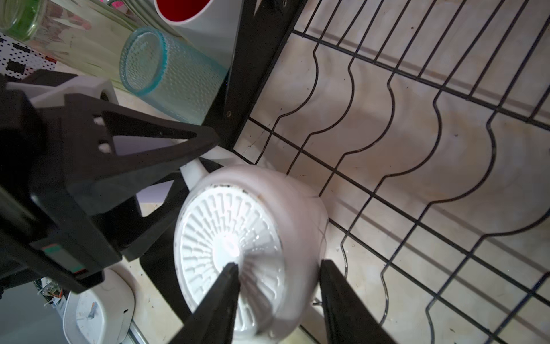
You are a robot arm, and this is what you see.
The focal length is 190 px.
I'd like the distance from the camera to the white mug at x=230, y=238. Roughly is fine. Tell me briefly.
Approximately 97 mm.
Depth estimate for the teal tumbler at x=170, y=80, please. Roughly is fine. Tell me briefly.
Approximately 160 mm.
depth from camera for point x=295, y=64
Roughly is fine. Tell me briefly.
Its depth is about 186 mm.
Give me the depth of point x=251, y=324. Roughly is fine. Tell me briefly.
I'd estimate 89 mm.
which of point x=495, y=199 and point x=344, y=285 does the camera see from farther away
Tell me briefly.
It would be point x=495, y=199.
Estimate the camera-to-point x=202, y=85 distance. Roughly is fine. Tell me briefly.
About 182 mm from the camera.
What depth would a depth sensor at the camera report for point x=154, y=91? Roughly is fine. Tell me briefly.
Around 162 mm.
